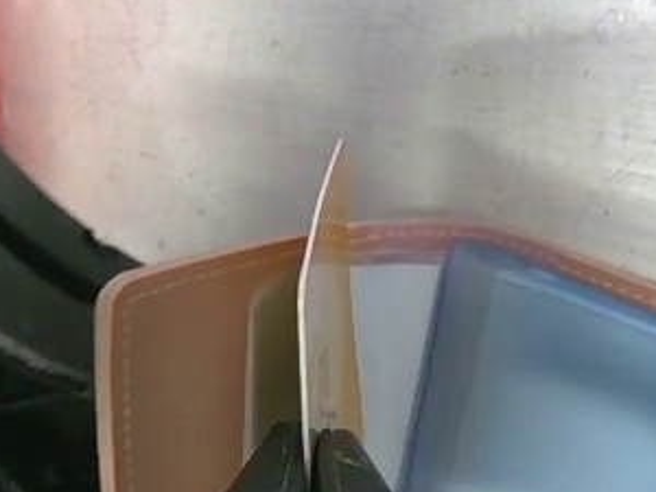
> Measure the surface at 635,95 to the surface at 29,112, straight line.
approximately 0.182 meters
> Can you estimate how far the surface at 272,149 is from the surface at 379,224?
approximately 0.033 meters
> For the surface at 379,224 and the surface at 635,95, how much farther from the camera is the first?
approximately 0.041 meters
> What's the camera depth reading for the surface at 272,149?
approximately 0.207 meters
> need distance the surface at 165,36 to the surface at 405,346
approximately 0.097 meters
